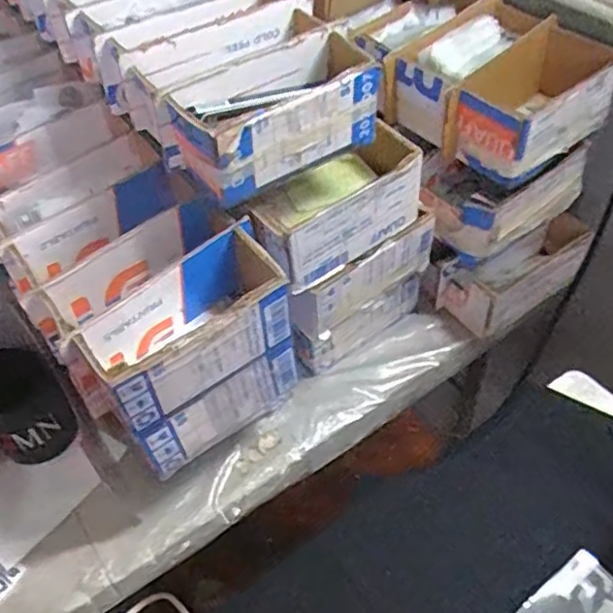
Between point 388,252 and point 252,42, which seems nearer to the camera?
point 252,42

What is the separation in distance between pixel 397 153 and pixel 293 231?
0.128m

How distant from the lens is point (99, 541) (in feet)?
1.980

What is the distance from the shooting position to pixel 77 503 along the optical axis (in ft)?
2.049

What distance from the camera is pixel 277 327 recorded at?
20.33 inches

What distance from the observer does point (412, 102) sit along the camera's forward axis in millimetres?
674

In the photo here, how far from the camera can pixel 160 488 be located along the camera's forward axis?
0.633 metres

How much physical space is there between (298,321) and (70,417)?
0.245 meters

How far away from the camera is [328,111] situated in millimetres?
501

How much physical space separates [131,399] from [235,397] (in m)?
0.112

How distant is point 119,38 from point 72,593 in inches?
18.86

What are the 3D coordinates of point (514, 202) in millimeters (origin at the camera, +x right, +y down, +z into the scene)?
(206, -103, 643)

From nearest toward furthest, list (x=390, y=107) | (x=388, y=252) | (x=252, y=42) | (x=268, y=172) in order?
(x=268, y=172) < (x=252, y=42) < (x=388, y=252) < (x=390, y=107)

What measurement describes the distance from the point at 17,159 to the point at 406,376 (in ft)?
1.456

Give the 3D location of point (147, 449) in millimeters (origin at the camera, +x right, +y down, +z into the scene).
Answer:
(-125, 112, 511)

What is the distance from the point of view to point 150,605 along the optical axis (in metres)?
0.645

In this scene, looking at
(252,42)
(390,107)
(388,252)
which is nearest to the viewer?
(252,42)

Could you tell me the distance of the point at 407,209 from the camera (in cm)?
61.0

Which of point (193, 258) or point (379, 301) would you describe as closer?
point (193, 258)

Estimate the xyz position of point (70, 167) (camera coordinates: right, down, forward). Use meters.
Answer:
(-0.218, -0.129, 0.600)

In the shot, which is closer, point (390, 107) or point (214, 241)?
point (214, 241)

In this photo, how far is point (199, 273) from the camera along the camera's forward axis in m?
0.517

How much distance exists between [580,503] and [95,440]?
44.8 centimetres
